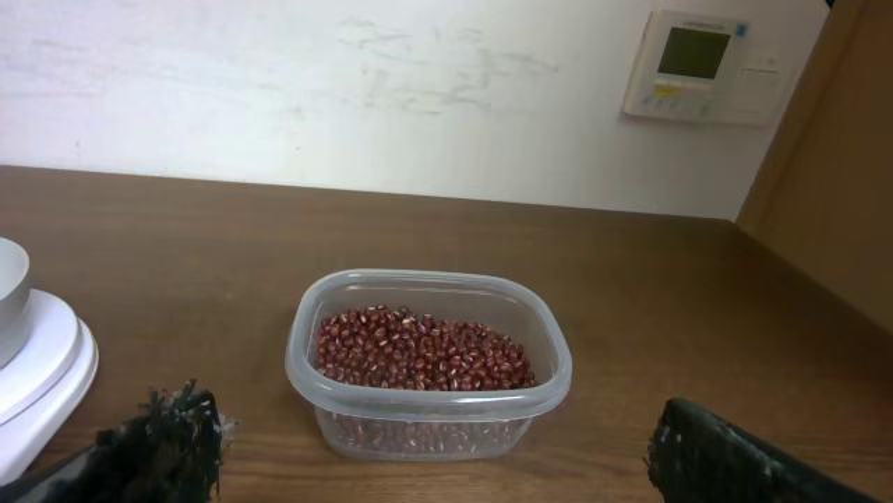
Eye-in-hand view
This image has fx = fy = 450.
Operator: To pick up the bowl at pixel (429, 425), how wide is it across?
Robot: 0.155 m
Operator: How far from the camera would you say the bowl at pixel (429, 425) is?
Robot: 0.243 m
